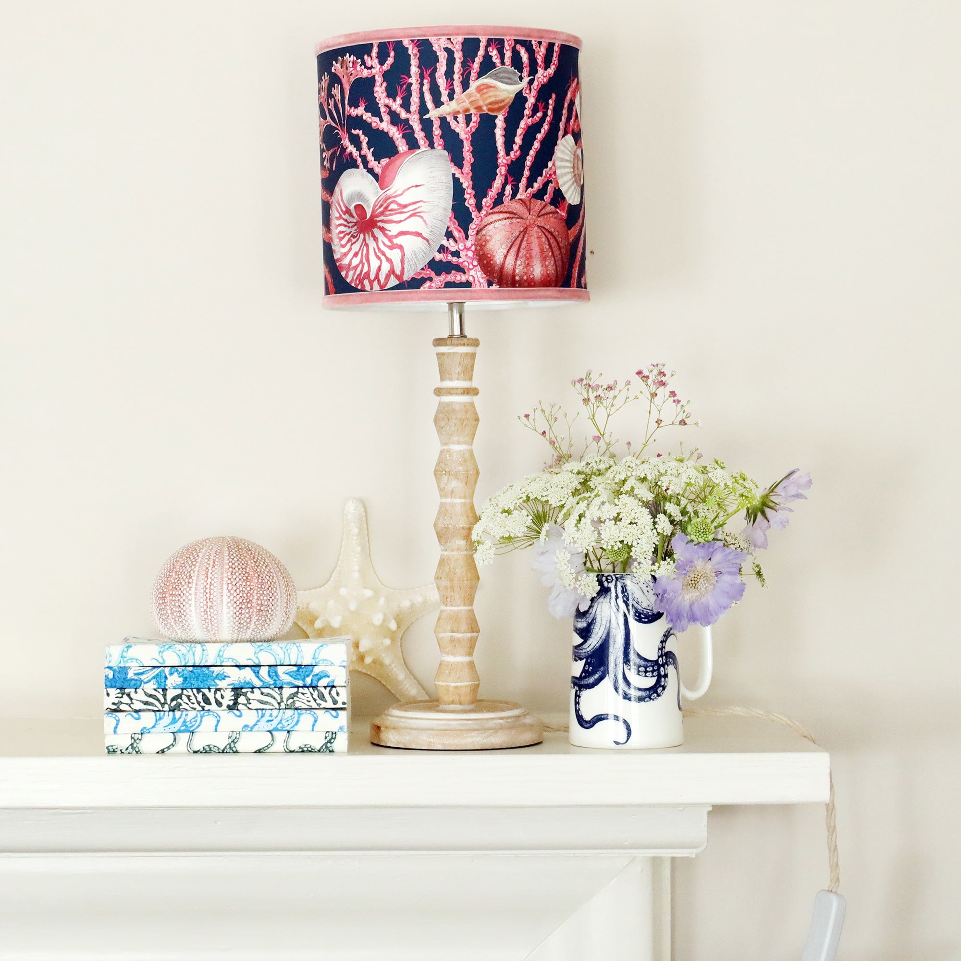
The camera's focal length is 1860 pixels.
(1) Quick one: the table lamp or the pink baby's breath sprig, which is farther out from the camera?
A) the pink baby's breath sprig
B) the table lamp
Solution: A
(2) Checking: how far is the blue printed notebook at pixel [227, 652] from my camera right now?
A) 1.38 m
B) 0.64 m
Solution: A
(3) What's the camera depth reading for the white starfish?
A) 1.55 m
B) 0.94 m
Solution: A
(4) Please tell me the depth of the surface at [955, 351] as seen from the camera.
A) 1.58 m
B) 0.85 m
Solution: A
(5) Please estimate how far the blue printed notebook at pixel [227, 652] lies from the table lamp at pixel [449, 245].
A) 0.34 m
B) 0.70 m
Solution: A
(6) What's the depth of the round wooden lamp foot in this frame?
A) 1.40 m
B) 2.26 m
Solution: A
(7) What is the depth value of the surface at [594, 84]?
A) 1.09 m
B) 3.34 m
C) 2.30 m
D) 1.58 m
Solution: D
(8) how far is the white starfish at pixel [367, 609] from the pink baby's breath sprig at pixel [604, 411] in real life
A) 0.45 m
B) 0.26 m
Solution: B
